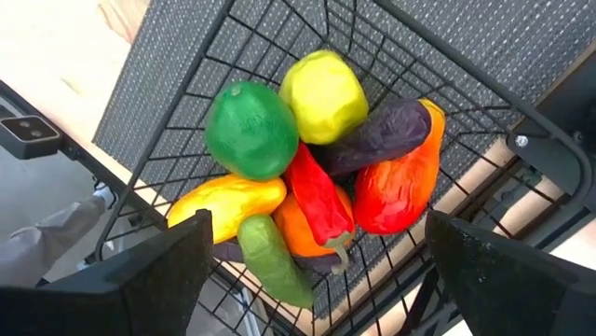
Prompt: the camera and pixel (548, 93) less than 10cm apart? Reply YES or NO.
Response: NO

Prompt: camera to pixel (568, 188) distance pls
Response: The camera is 24.3cm from pixel (568, 188).

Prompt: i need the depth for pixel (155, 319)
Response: Its depth is about 7.0cm.

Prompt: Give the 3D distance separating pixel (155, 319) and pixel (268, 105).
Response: Estimated: 15.4cm.

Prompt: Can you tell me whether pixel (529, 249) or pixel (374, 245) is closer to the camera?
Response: Pixel (529, 249) is nearer.

